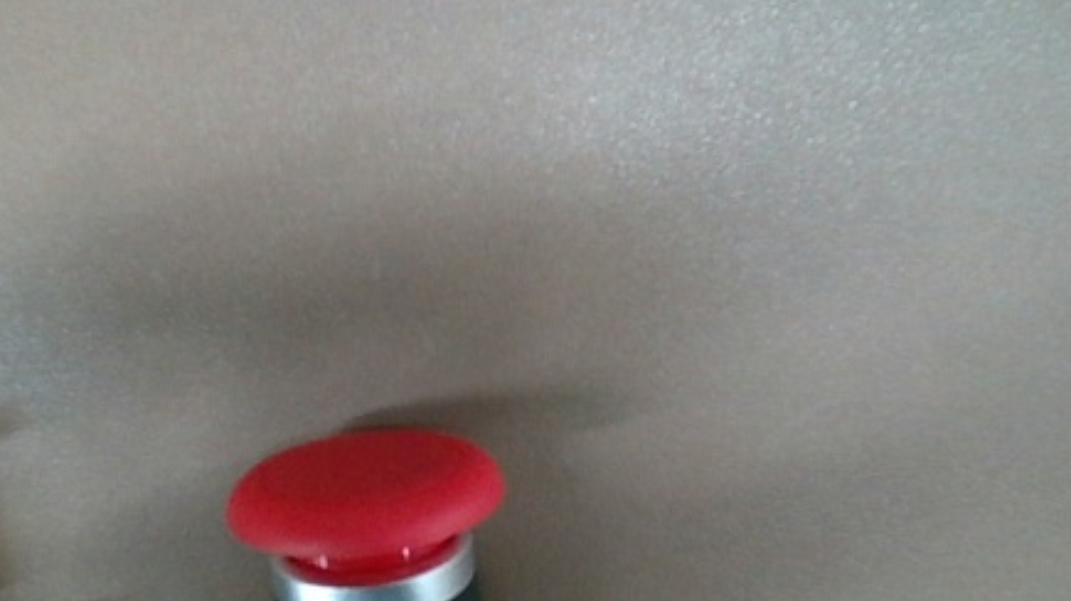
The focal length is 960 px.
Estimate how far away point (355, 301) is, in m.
0.15
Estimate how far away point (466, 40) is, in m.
0.14
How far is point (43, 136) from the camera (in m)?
0.15
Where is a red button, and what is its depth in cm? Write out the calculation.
Position in the image: (365, 506)
Endpoints: (239, 538), (500, 473)
Apparent size = √((500 − 239)² + (538 − 473)²) = 269 px
Real size ≈ 3.9 cm
Depth = focal length × real size ÷ apparent size = 960 × 3.9 ÷ 269 = 13.9 cm
